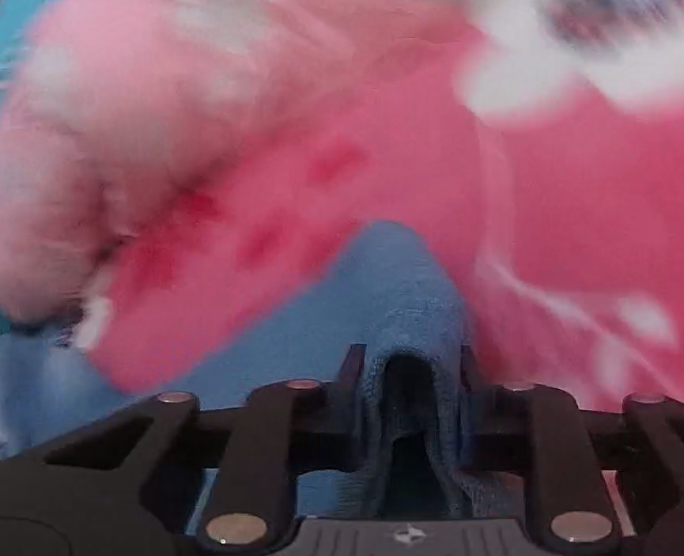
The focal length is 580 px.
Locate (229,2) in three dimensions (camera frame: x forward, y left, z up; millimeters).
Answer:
(416, 91, 208)

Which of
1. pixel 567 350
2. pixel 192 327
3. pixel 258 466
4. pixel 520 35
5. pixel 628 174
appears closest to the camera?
pixel 258 466

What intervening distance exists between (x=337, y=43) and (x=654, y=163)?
0.281 m

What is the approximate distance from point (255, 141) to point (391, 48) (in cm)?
13.8

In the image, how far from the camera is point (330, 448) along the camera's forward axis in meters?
0.093

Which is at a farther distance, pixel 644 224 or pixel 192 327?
pixel 192 327

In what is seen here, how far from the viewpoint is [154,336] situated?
424mm

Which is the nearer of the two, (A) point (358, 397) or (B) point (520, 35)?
(A) point (358, 397)

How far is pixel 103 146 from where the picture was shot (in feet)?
1.561

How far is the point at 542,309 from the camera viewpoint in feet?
0.666

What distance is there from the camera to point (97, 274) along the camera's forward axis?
0.570 meters

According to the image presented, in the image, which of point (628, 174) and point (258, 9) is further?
point (258, 9)

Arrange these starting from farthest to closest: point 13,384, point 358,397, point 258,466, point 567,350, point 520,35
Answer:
1. point 13,384
2. point 520,35
3. point 567,350
4. point 358,397
5. point 258,466

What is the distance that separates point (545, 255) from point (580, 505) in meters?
0.169

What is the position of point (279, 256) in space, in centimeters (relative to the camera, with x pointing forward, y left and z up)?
(37.3, 3.9, 1.3)

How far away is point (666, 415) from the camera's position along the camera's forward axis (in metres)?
0.081

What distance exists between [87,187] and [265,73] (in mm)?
209

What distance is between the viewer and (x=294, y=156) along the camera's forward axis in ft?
1.473

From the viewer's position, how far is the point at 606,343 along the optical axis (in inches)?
6.81

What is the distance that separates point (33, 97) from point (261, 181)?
0.835 feet

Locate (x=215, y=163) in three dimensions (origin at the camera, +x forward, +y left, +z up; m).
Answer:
(0.492, 0.109, 0.096)

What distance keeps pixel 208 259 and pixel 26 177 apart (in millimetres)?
225

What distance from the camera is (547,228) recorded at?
0.229 metres
